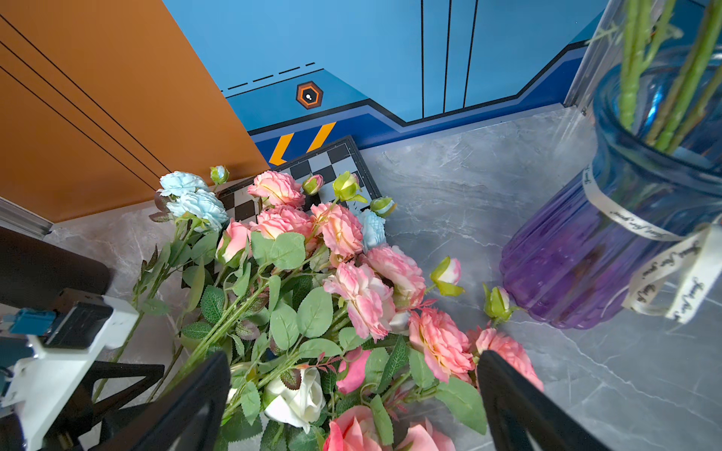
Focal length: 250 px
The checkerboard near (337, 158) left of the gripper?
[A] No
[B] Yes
B
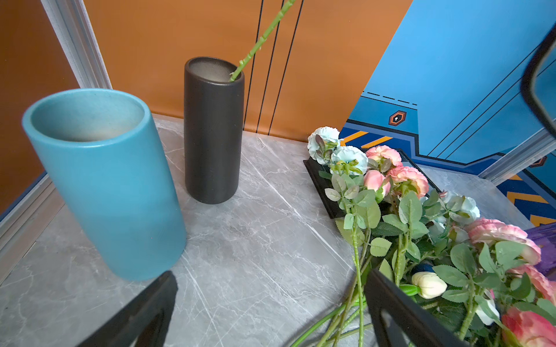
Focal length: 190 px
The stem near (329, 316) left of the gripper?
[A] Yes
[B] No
B
